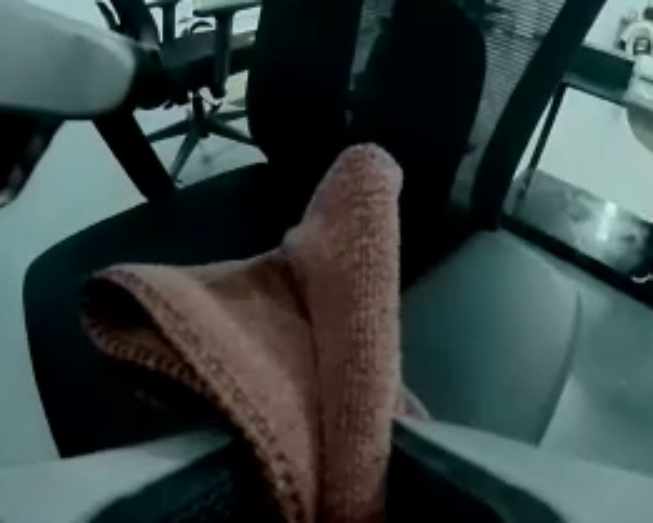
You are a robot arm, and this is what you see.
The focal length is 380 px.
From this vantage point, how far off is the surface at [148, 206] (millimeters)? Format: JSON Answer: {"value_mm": 561}
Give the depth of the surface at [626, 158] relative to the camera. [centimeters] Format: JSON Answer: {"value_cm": 216}
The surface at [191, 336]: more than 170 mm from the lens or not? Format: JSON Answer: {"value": false}
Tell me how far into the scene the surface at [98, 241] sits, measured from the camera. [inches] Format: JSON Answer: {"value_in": 20}
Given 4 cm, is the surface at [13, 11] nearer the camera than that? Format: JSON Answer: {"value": false}
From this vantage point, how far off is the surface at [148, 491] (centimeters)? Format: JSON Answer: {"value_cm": 6}
